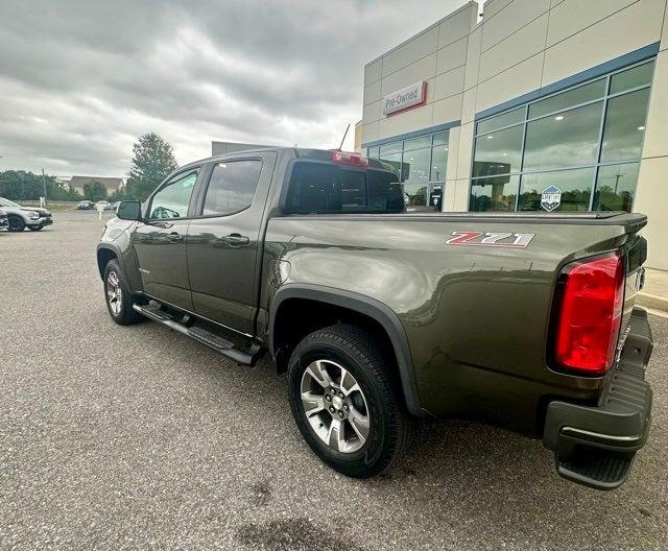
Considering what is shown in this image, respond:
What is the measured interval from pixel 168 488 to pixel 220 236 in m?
1.66

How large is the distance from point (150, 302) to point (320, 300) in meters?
2.85

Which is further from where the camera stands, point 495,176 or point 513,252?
point 495,176

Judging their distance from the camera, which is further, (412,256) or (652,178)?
(652,178)

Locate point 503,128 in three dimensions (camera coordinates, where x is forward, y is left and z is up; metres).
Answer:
(12.73, -5.64, 4.87)

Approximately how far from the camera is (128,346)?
4.03m

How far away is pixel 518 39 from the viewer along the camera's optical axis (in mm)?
11891

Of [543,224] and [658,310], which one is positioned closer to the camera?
[543,224]

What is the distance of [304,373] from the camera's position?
2.32 m

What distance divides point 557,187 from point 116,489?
1181 cm

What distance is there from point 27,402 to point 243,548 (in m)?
2.25

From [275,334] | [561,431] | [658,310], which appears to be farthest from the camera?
[658,310]

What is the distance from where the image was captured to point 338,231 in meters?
2.17

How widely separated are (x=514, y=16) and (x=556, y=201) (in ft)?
20.8

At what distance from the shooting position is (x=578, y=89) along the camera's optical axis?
10000 millimetres

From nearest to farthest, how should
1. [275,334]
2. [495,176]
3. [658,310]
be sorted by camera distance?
[275,334]
[658,310]
[495,176]

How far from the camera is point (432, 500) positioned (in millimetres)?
2000

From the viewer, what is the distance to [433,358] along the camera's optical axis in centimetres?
174

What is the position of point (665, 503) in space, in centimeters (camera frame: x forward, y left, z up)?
(198, -171, -118)

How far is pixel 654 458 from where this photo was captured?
2.32 metres

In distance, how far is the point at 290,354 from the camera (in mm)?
2660

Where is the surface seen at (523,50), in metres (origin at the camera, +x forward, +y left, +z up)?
(11.70, -5.79, 6.87)

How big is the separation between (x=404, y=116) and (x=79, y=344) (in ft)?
54.8
